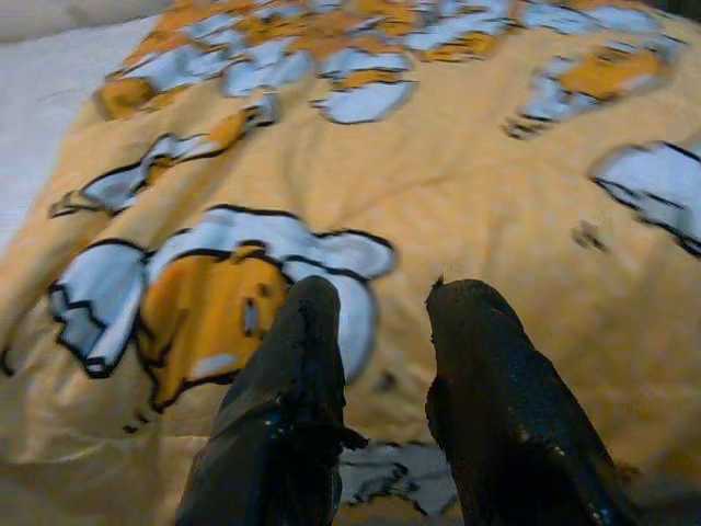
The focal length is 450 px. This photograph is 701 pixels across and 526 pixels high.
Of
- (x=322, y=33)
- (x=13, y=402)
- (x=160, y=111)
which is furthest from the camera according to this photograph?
(x=322, y=33)

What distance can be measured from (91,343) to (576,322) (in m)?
0.39

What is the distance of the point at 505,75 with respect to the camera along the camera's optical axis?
1.881 feet

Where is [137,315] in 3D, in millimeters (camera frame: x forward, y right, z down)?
(355, -176, 46)

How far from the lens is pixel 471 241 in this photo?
14.12 inches

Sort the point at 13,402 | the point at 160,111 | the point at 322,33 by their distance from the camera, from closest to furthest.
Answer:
the point at 13,402 < the point at 160,111 < the point at 322,33

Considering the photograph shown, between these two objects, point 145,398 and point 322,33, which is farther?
point 322,33

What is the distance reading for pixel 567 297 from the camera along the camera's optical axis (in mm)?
358

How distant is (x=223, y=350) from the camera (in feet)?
1.18

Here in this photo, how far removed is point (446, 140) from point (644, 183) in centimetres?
18.9

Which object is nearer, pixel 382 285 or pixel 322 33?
pixel 382 285

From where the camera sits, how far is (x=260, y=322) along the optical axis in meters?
0.35

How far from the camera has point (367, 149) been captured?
47.5 cm

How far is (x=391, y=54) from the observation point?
694mm

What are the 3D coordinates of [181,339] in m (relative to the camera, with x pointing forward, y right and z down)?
(0.360, -0.142, 0.066)

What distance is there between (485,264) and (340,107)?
0.31m

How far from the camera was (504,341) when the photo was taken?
0.236 ft

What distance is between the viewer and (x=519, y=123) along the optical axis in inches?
18.68

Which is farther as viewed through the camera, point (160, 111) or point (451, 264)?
point (160, 111)

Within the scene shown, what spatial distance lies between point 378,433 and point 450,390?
34.3cm

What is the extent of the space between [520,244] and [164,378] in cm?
31.6

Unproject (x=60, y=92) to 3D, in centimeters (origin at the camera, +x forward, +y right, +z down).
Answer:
(81.7, -55.0, -31.1)

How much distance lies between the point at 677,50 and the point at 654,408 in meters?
0.45
